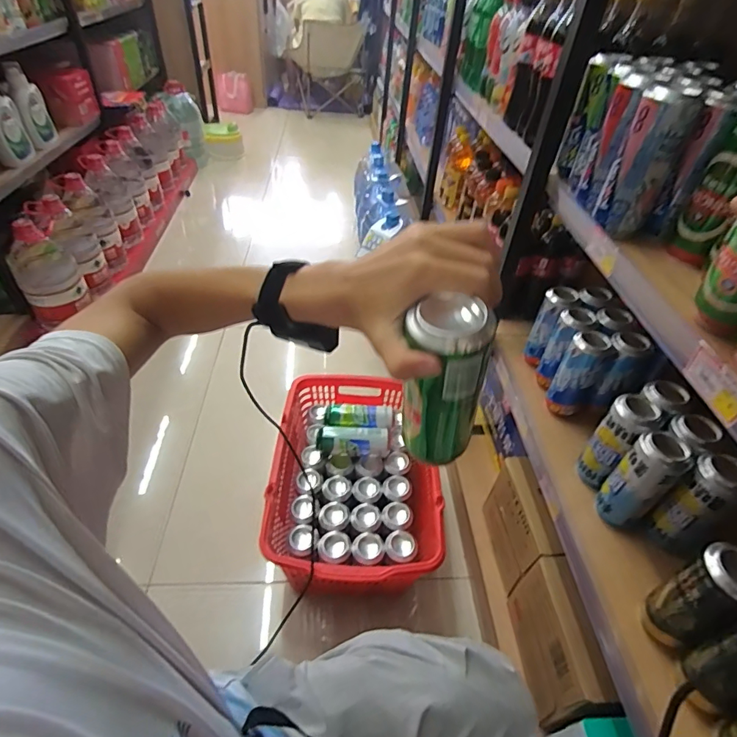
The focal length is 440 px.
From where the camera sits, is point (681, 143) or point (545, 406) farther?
point (545, 406)

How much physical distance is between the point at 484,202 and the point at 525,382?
0.488m

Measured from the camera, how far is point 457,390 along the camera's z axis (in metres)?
0.331

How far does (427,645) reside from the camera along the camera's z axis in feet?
2.195

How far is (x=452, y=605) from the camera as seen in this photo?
960 mm

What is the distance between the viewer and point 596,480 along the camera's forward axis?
68.7 centimetres

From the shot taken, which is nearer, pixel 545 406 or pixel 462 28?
pixel 545 406

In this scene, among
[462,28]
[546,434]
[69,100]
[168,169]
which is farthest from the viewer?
[168,169]

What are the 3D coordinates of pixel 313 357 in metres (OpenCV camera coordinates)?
(-0.187, -0.039, 1.521)

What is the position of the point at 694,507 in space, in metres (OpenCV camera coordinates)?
(0.417, 0.178, 0.568)

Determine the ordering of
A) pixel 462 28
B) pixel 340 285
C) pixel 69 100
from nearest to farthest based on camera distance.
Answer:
1. pixel 340 285
2. pixel 462 28
3. pixel 69 100

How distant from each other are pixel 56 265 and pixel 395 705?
1.461m

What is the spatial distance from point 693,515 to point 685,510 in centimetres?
1.0

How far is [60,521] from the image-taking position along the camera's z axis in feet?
0.925

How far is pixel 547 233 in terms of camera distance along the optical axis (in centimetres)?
90.9

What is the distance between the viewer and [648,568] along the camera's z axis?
1.970 ft

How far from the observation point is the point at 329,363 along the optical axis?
1516mm

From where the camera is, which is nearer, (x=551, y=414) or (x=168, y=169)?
(x=551, y=414)

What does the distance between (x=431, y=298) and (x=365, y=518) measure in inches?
26.50

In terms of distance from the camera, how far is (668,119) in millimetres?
489

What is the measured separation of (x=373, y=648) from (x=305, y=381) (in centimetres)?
61.1

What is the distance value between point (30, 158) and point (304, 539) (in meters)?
1.372

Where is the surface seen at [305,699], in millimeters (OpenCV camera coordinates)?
(-79, 412, 554)
